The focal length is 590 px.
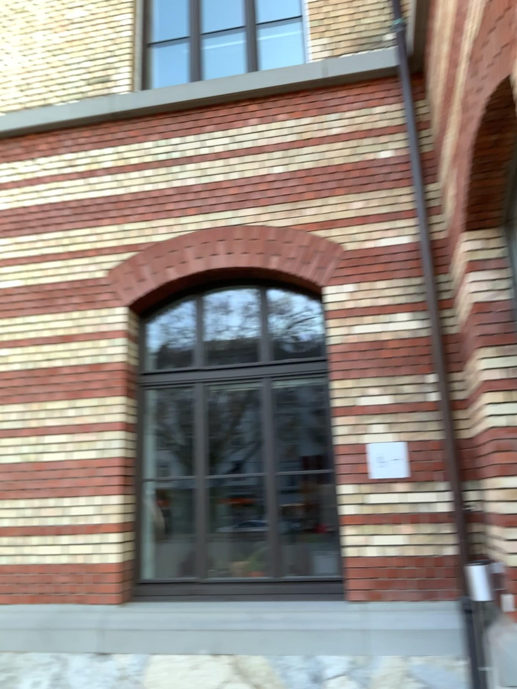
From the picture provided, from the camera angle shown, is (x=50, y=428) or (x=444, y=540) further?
(x=50, y=428)

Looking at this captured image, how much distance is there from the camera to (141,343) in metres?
4.92

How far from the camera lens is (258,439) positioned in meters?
4.77

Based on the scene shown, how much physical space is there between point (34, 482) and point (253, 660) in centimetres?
213

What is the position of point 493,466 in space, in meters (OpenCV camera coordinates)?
(1.37, 0.71, 3.41)

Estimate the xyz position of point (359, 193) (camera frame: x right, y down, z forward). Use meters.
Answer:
(0.83, -1.25, 4.80)

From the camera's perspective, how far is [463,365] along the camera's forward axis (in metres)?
3.80

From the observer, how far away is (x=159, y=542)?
15.2 feet

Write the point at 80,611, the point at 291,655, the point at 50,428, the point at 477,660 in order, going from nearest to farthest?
1. the point at 477,660
2. the point at 291,655
3. the point at 80,611
4. the point at 50,428

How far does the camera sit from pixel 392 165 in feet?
15.6

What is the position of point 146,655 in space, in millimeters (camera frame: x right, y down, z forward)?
(-796, 2204, 4169)

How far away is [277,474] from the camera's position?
15.4 ft

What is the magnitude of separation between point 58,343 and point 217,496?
6.02 feet

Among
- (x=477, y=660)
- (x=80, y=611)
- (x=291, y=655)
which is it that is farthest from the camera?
(x=80, y=611)

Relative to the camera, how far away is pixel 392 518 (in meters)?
4.14

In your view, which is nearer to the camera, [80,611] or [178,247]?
[80,611]

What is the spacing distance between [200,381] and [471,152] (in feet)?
8.96

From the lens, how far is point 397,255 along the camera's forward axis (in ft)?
15.1

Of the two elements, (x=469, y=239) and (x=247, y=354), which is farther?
(x=247, y=354)

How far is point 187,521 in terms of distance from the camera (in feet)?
15.3

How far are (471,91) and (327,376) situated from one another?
2.31 m

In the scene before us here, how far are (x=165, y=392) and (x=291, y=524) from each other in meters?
1.49

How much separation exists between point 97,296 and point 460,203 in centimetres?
301
